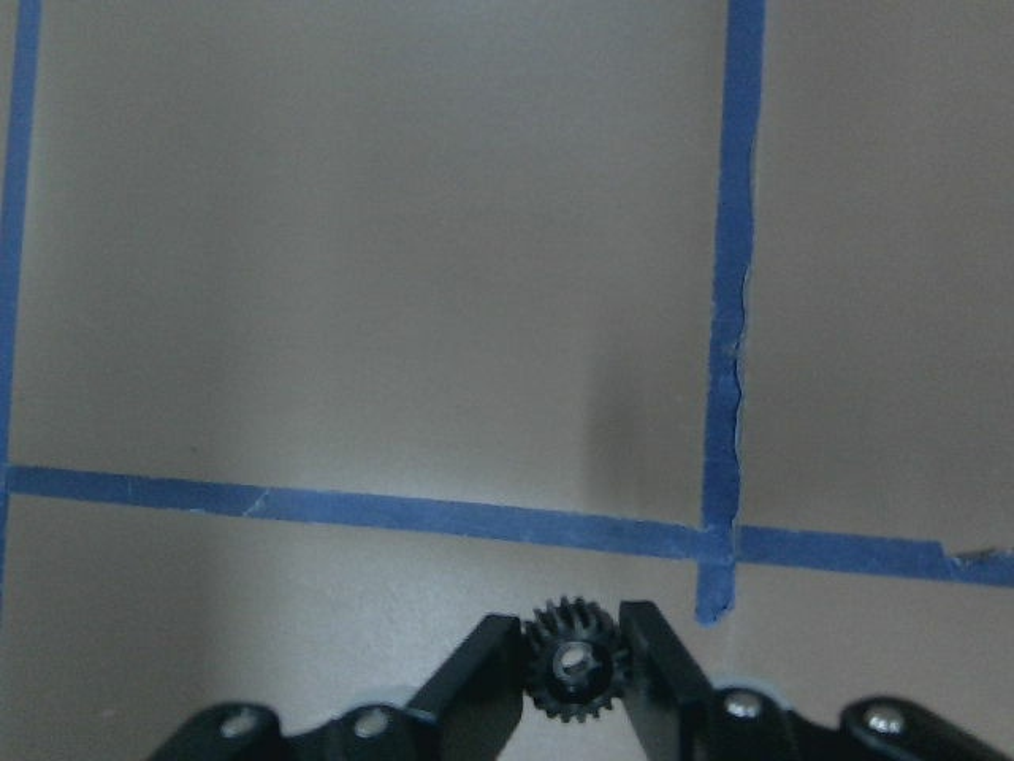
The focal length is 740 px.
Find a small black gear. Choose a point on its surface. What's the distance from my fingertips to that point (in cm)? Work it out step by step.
Where the fingertips would meet: pixel (564, 646), depth ≈ 16.0 cm
Small black gear: pixel (579, 665), depth ≈ 12.8 cm
Ahead = object depth - fingertip depth = 12.8 - 16.0 = -3.2 cm
Right of the fingertips ≈ 0.0 cm
Down from the fingertips ≈ -0.8 cm
Straight-line distance = sqrt(ahead^2 + right^2 + down^2) = sqrt((-3.2)^2 + 0.0^2 + (-0.8)^2) = 3.3 cm
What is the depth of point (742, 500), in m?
0.20
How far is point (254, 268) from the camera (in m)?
0.24
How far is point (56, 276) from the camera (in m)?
0.25
